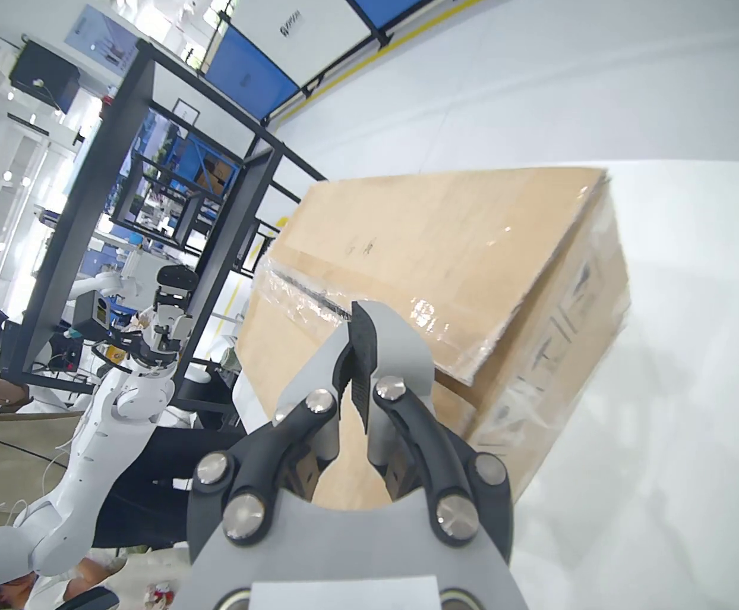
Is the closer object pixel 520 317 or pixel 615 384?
pixel 520 317

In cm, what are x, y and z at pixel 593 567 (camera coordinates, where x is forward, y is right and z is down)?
(19.4, 16.6, 19.3)

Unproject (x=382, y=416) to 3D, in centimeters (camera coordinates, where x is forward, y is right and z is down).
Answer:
(7.5, 0.3, 3.0)

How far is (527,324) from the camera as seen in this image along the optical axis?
0.424 ft

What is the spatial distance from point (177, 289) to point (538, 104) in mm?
1453

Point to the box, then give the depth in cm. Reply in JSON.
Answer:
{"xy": [454, 245], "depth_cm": 16.6}

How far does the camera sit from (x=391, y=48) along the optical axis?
231.5 centimetres

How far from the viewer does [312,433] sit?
0.07 m

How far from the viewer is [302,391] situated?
0.285ft

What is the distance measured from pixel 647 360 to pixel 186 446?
105.1cm

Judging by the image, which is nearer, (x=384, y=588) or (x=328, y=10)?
(x=384, y=588)

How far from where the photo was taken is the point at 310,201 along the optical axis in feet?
1.10

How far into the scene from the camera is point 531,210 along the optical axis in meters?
0.14

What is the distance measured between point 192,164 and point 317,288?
363.3 centimetres

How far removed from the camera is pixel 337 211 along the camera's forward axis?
27.9cm

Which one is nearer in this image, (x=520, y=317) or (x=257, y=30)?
(x=520, y=317)

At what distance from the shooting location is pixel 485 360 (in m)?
0.13

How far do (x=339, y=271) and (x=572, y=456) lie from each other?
24.3 cm
